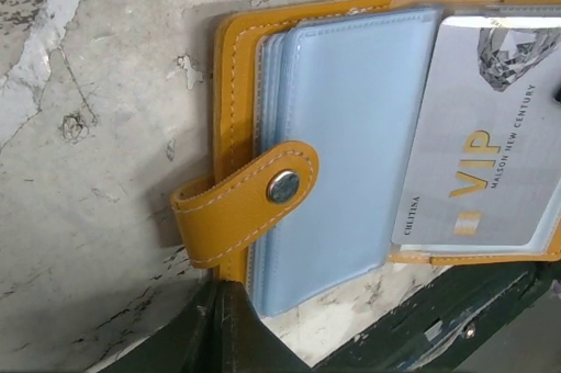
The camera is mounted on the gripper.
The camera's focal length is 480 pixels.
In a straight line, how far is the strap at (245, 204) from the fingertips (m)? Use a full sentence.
The straight-line distance between the gripper tips and the strap at (245, 204) is 0.041 m.

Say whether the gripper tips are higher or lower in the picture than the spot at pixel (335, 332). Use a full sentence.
The gripper tips are higher in the picture.

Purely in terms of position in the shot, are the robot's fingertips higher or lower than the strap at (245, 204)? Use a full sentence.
The robot's fingertips are lower in the shot.

